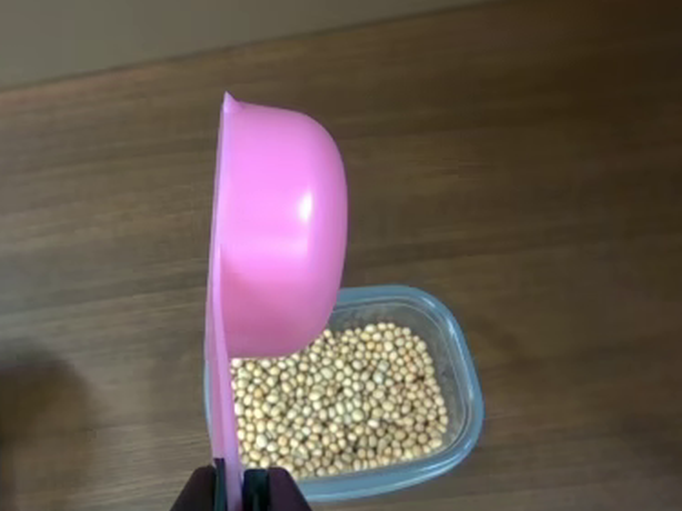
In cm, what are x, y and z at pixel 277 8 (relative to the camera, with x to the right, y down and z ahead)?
(-5.9, -22.2, 53.5)

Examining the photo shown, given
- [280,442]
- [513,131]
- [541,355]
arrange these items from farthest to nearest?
[513,131] → [541,355] → [280,442]

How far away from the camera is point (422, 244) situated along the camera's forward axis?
0.480 metres

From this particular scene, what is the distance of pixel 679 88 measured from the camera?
0.563 metres

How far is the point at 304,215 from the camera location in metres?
0.122

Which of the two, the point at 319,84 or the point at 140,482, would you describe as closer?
the point at 140,482

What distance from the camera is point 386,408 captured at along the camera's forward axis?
15.01 inches

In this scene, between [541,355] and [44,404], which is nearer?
[44,404]

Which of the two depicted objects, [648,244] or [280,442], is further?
[648,244]

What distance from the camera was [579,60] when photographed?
1.873 ft

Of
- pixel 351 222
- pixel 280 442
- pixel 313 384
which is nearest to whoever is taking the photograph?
pixel 280 442

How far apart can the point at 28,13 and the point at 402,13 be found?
33.9 centimetres

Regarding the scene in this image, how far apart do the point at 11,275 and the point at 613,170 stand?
0.497m

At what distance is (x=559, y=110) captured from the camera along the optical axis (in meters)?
0.545

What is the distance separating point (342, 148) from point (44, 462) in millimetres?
342

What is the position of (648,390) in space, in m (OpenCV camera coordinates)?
(0.210, 0.094, 0.443)

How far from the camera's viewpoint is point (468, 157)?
1.698 feet

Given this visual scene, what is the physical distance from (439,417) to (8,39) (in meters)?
0.463

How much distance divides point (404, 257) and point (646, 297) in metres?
0.177

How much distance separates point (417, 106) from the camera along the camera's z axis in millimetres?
539

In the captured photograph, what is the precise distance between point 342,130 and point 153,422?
0.951ft

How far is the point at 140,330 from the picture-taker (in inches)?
16.93

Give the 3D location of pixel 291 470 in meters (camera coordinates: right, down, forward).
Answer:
(-0.029, 0.124, 0.336)
